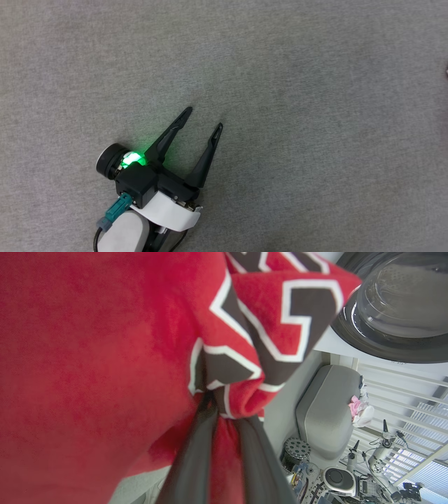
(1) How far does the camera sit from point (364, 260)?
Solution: Around 51.5 centimeters
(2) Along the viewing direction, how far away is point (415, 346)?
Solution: Around 46.4 centimeters
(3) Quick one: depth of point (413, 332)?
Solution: Around 48.0 centimeters
